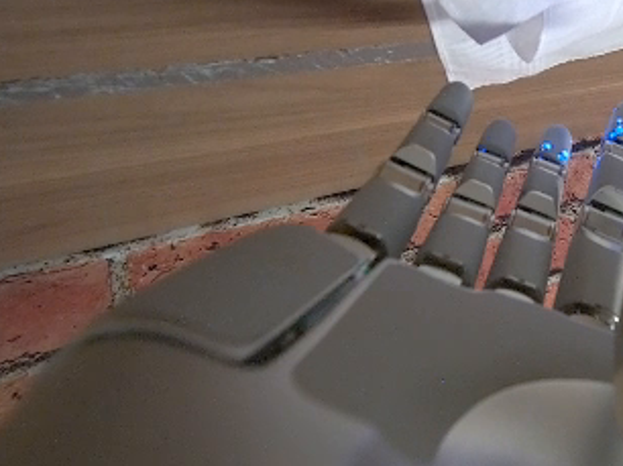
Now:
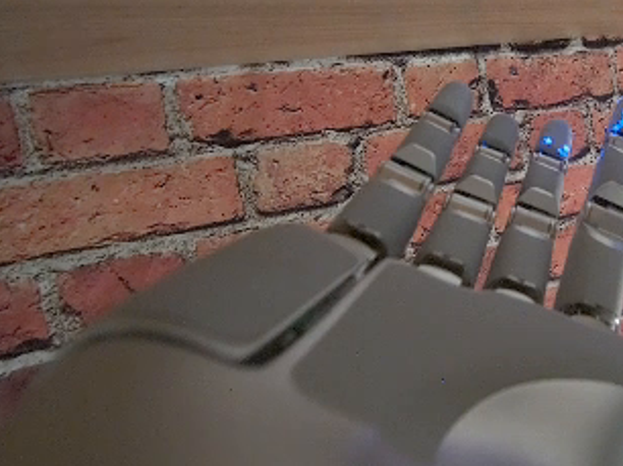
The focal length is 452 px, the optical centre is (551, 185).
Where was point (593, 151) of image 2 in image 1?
hidden
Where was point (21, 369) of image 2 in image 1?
out of view
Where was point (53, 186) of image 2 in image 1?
out of view
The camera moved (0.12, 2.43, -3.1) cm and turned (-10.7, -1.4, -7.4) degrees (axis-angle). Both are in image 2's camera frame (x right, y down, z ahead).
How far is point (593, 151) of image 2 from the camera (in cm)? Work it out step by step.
Match in image 1: hidden, so can't triangulate
Depth: about 62.2 cm
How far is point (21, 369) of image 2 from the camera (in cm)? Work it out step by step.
Match in image 1: out of view, so can't triangulate
Depth: about 37.1 cm
